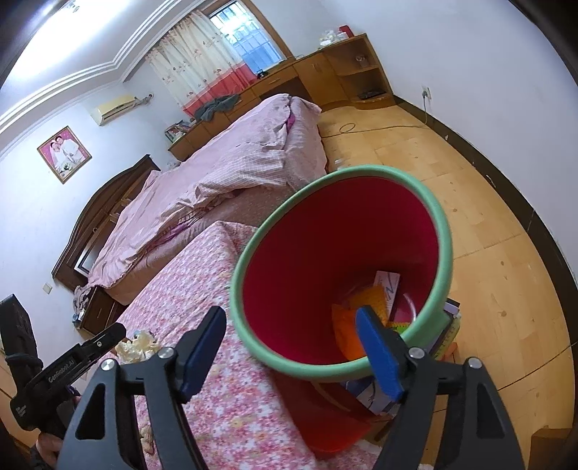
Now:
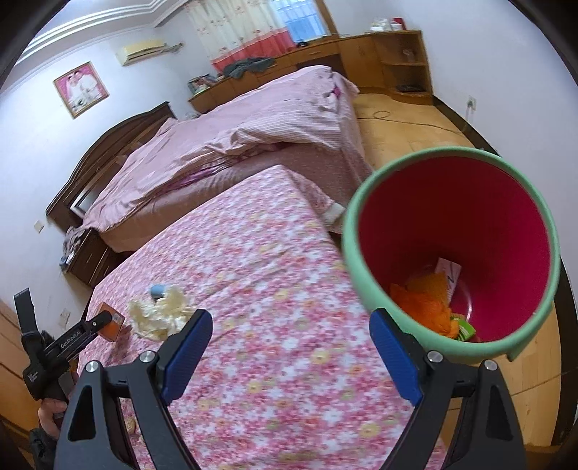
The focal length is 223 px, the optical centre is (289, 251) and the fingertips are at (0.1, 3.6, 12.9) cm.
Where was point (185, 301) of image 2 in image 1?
[152, 339]
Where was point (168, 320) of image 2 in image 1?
[140, 353]
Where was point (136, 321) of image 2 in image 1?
[121, 355]
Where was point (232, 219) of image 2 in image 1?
[182, 275]
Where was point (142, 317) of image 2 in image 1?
[124, 352]
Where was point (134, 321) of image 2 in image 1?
[120, 355]
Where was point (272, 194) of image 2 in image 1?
[206, 251]
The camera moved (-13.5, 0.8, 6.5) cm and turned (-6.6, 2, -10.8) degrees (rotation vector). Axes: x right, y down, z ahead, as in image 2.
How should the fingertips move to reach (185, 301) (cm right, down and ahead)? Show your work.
Match in image 1: (152, 339)
Lens distortion: too large to triangulate
Estimated depth ≈ 21.6 cm
Right of the camera ≈ -11.3 cm
Down from the camera ≈ 5.4 cm
From the fingertips = (right, down, depth) - fingertips = (-11.3, 5.4, 21.6) - (0.1, 3.6, 12.9) = (-11.4, 1.8, 8.7) cm
Between the fingers? no
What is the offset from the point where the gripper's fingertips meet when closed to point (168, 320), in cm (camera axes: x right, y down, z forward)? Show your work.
Match in image 1: (140, 353)
Lens distortion: too large to triangulate
Estimated depth ≈ 19.2 cm
Right of the camera ≈ -12.2 cm
Down from the camera ≈ 7.0 cm
From the fingertips = (right, down, depth) - fingertips = (-12.2, 7.0, 19.2) - (0.1, 3.6, 12.9) = (-12.3, 3.4, 6.3) cm
Between the fingers? no
